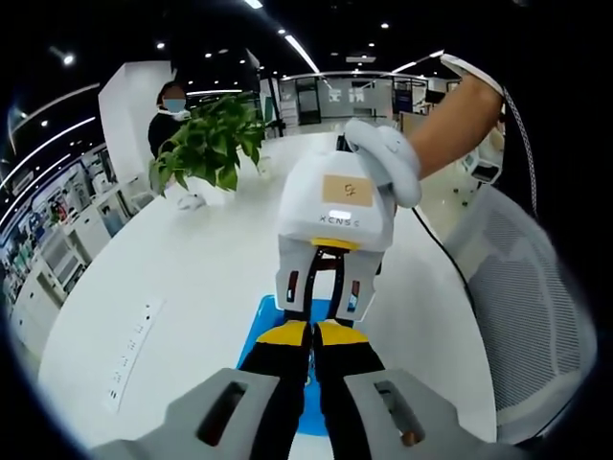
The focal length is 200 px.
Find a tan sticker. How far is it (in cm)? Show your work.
Pixel: (341, 189)
Edges: (322, 187), (372, 193)
Size in the image = √((372 - 322)² + (193 - 187)²) = 50 px
Real size ≈ 2.6 cm
Depth = focal length · real size / size in the image = 200 · 2.6 / 50 = 10.4 cm
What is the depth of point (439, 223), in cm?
156.7
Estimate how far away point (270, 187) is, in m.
0.695
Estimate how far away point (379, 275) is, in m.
0.330
